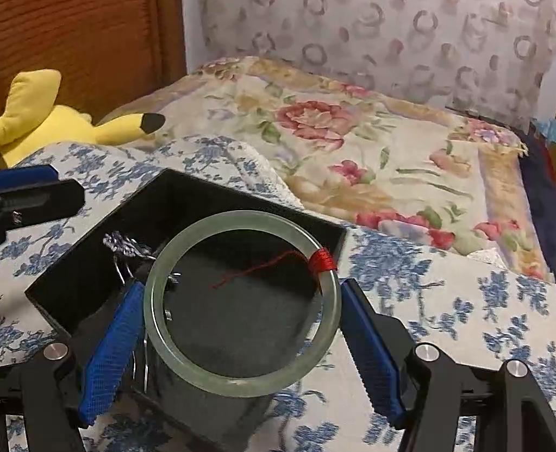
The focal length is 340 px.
Depth reading at the yellow plush toy at x=48, y=122?
Answer: 20.7 inches
What is the true 3D distance from the surface at x=472, y=80 to the yellow plush toy at x=48, y=122?
Answer: 78.7 inches
Where along the depth axis is the silver jewelled hair comb at x=126, y=244, counting from the camera?
Answer: 7.9 inches
Looking at this photo, is the surface at x=99, y=437 or the surface at x=113, y=70 farther from where the picture was taken?
Answer: the surface at x=113, y=70
